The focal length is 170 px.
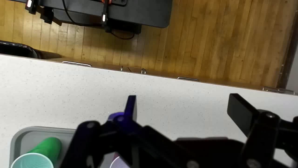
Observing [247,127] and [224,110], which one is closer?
[247,127]

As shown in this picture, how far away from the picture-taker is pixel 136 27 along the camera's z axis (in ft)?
4.14

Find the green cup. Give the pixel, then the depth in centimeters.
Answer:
(51, 146), 46.4 centimeters

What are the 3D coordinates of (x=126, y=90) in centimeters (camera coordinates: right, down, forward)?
(-7.7, 2.7, 53.7)

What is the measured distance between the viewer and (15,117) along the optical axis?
490mm

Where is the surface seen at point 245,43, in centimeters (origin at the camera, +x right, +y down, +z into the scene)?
(86.7, -34.9, 154.9)

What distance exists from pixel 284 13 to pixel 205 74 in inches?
36.71

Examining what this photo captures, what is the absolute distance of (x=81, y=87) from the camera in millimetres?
510

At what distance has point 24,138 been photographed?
1.640 feet

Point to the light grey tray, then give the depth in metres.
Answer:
[30, 137], 0.502 metres

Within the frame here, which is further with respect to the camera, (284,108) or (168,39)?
(168,39)

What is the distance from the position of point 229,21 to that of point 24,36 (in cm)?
165.5

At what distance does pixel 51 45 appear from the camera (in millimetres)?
1295

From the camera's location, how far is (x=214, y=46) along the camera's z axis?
4.920ft

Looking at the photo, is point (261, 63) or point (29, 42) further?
point (261, 63)

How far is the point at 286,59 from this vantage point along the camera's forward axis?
1.63 metres

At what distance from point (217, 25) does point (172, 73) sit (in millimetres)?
572

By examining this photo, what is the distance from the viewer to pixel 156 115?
1.865ft

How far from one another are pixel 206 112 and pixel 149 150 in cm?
56.0
